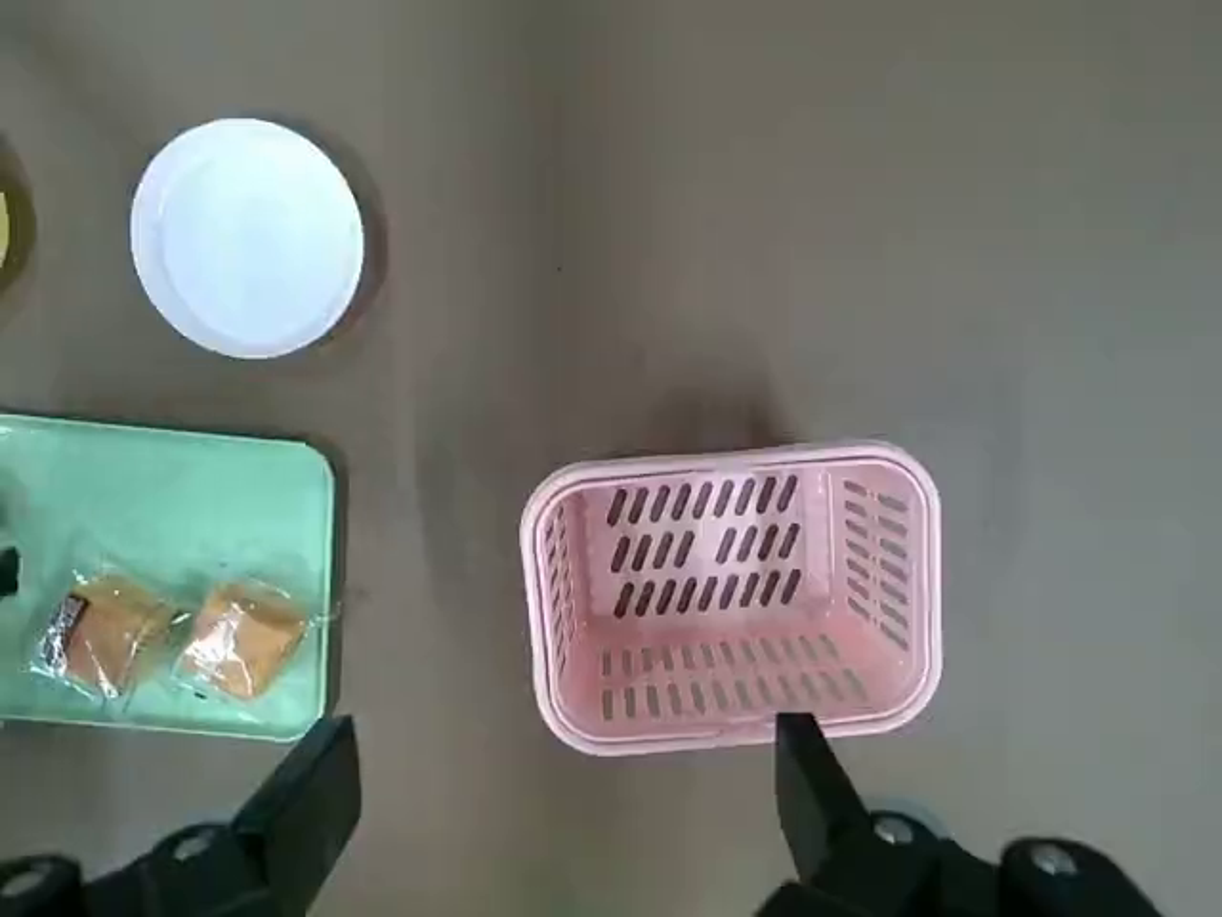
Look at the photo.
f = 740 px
The real width of the small pink basket near (711, 593) is roughly 27.6 centimetres.
In reality, the white plate near (249, 234) is 18.5 centimetres wide.
Measured point to point, the small pink basket near (711, 593) and the white plate near (249, 234) are 48.6 centimetres apart.
